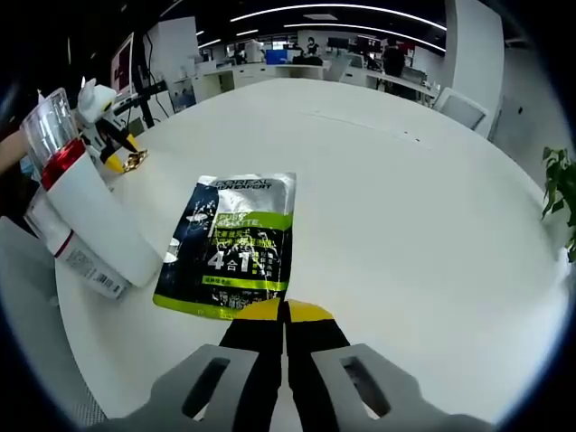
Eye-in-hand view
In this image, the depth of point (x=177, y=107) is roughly 278cm.
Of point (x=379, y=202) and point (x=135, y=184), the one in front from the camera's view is point (x=379, y=202).
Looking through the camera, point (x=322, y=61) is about 172cm away.
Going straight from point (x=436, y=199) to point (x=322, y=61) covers 240cm.
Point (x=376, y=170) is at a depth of 22cm.
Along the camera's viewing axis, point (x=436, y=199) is 19cm out.
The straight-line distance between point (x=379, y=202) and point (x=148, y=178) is 32cm.
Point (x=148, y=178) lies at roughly 23cm from the camera.
